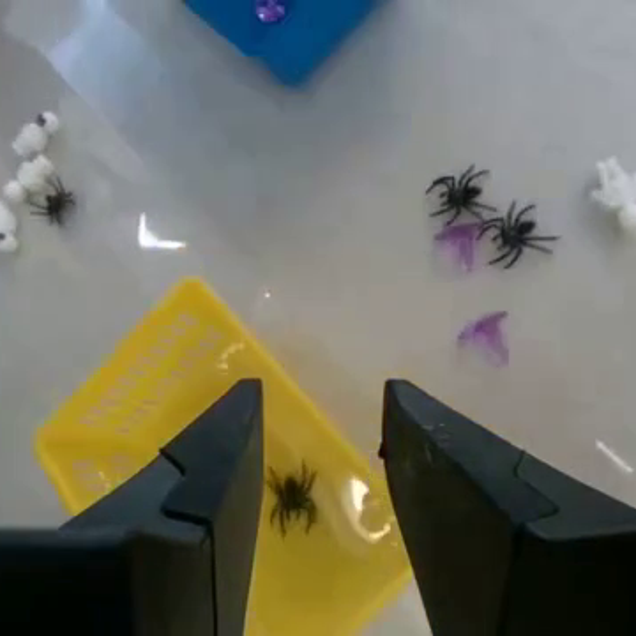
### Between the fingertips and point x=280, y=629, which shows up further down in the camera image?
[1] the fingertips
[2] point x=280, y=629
2

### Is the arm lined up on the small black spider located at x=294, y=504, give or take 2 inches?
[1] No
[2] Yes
1

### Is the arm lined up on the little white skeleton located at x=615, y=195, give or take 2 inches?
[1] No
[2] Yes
1

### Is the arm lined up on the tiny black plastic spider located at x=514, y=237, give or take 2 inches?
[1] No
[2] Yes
1

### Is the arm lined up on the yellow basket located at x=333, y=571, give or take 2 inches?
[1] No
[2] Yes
1

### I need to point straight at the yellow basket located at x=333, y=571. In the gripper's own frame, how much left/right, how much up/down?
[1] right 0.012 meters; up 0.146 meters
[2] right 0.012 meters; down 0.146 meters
2

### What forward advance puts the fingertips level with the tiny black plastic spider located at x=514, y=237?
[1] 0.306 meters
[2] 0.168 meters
2

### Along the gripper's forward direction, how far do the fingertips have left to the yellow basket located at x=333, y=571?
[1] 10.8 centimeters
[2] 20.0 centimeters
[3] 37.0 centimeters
1

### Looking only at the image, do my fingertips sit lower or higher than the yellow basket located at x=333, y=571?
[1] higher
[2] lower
1

